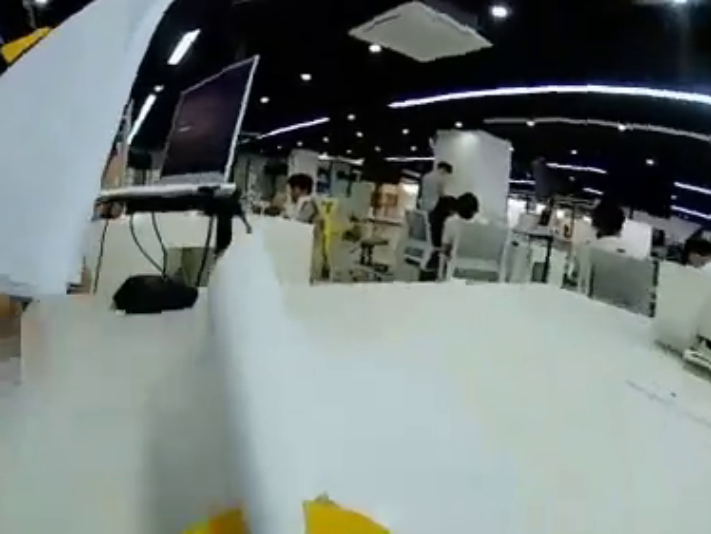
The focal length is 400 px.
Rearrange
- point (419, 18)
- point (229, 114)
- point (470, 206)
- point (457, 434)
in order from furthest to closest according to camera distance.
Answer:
point (470, 206)
point (419, 18)
point (229, 114)
point (457, 434)

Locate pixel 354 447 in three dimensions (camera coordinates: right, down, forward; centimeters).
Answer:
(0.2, 10.4, 21.7)

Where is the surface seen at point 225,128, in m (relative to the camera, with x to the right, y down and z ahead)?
(-0.222, -0.255, 0.661)

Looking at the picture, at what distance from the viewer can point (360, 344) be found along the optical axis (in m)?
0.390

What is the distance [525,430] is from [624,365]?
10.99 inches

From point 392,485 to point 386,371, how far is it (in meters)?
0.150

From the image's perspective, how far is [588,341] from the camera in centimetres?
50.9

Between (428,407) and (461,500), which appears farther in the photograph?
(428,407)

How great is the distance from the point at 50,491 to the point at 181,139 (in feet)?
2.663

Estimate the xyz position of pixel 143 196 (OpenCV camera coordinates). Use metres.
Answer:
(-0.325, -0.120, 0.559)

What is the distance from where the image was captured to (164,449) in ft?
0.603

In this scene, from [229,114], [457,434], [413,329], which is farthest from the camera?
[229,114]

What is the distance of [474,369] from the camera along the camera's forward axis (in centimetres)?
36.0

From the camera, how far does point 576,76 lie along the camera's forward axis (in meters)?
3.568

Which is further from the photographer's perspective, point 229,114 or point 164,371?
point 229,114

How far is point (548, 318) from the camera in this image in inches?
24.21

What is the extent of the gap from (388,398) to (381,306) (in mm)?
268

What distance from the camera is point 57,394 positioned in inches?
8.29

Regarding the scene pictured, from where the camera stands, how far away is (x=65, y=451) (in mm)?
159

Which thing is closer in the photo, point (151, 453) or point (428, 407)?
point (151, 453)

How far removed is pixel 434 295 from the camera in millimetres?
668

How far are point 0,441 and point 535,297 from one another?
2.841ft

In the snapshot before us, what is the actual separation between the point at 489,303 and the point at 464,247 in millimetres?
2555
